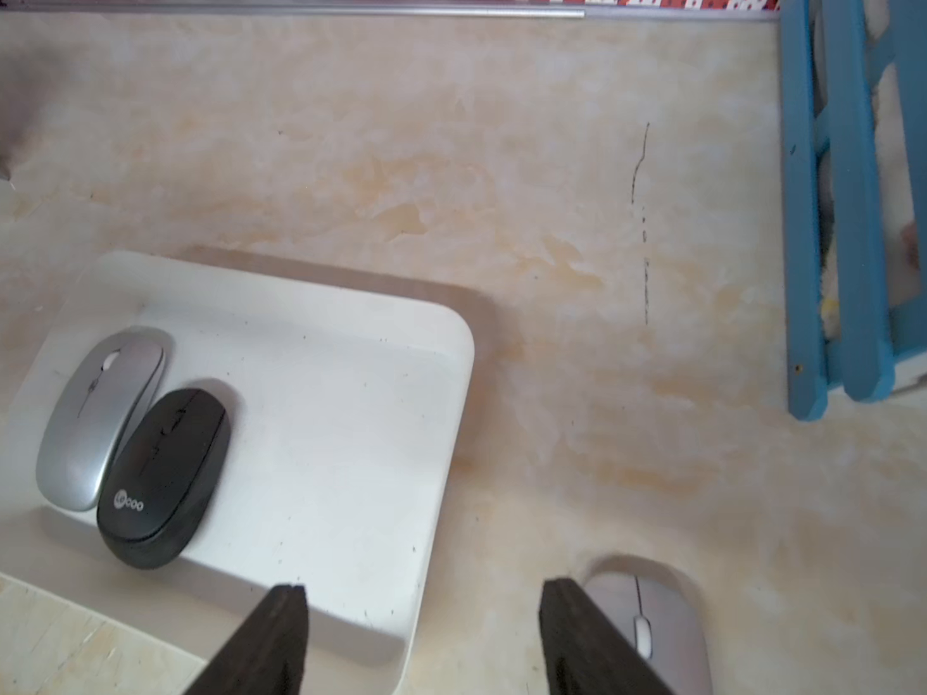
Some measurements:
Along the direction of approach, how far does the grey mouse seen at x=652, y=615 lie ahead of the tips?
0.066m
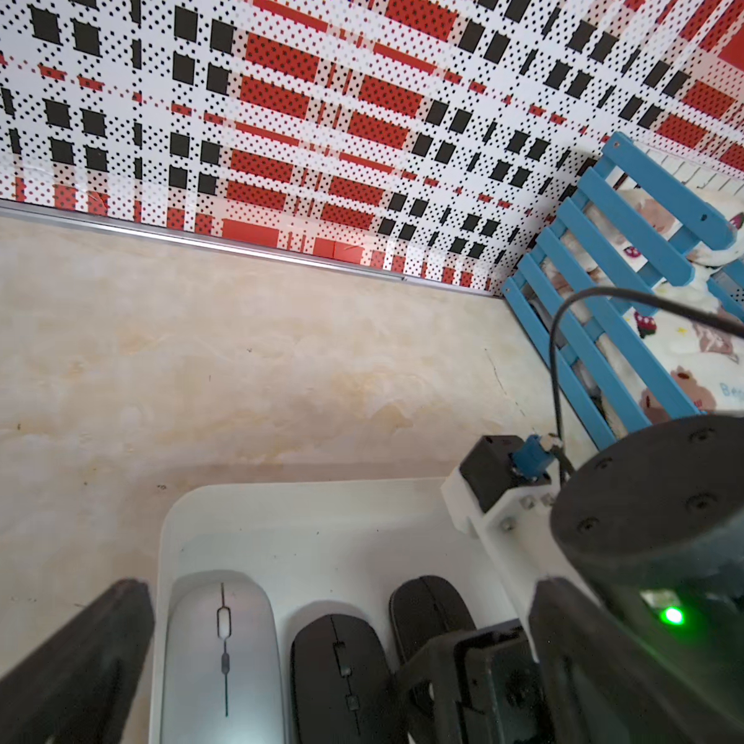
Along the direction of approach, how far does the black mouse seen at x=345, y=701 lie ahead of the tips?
0.055m
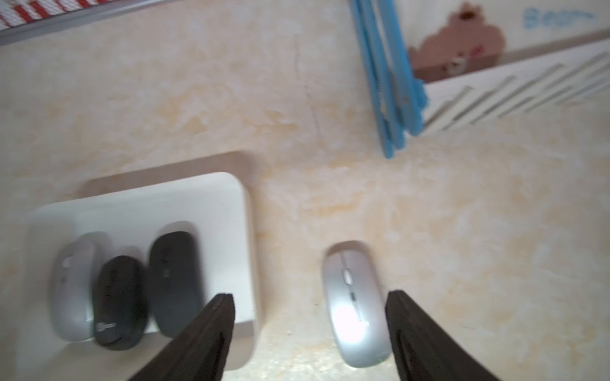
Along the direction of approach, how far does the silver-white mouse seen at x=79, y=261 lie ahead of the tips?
0.132m
